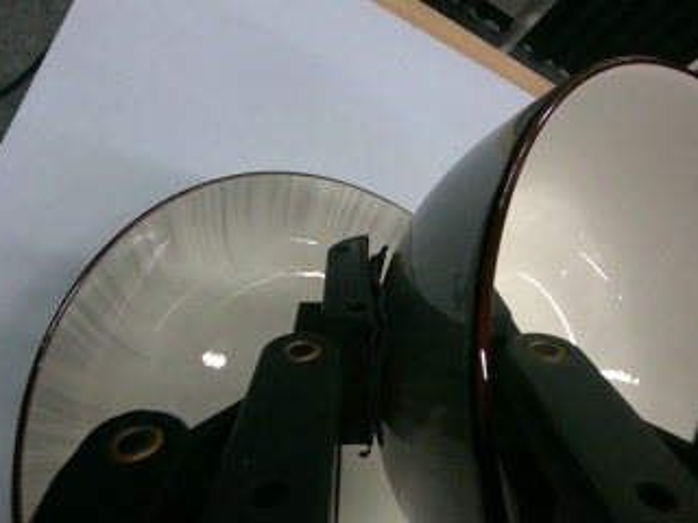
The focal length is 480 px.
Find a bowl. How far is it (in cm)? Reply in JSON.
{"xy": [642, 251], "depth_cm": 17.4}
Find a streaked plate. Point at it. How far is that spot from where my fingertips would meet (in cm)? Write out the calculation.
Where the fingertips would meet: at (391, 293), depth ≈ 11.4 cm
Streaked plate: at (203, 284), depth ≈ 16.1 cm
Forward = object depth - fingertip depth = 16.1 - 11.4 = 4.7 cm
Right of the fingertips ≈ -6.0 cm
Down from the fingertips ≈ 0.0 cm
Straight-line distance = √(forward² + right² + down²) = √(4.7² + (-6.0)² + 0.0²) = 7.6 cm
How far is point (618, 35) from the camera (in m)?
2.138
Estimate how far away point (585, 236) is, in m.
0.176
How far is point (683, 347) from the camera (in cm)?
17.2
